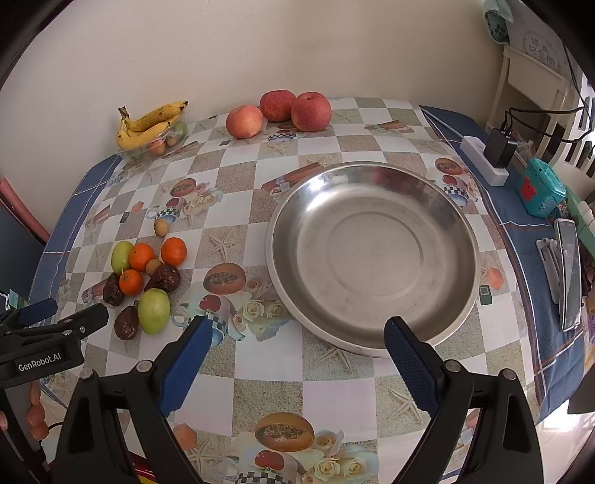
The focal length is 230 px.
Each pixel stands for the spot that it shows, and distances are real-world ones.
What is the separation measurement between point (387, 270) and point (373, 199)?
0.101 meters

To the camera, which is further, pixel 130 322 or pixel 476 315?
pixel 130 322

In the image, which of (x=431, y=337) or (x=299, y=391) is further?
(x=299, y=391)

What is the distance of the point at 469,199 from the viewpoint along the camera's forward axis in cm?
26.3

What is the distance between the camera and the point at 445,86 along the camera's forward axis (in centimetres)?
36.7

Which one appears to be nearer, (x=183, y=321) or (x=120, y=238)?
(x=183, y=321)

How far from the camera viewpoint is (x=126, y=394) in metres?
0.048

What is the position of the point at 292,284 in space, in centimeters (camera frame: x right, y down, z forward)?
(-0.4, 2.8, 22.2)

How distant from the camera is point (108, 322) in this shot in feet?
0.775

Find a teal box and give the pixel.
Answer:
(539, 192)

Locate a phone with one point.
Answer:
(569, 272)

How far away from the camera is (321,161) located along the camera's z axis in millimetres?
319

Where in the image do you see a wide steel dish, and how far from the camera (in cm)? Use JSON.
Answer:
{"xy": [372, 257], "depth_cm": 24.2}

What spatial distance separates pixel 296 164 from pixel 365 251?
0.558 ft

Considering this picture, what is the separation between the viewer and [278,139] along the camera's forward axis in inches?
14.66

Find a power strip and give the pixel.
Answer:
[483,160]

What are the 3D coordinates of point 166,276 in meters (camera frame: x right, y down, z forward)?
(-0.148, 0.023, 0.230)

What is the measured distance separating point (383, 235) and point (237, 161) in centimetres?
25.6

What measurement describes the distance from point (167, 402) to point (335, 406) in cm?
16.3

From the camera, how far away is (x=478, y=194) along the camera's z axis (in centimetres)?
26.3

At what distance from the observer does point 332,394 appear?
0.177 metres
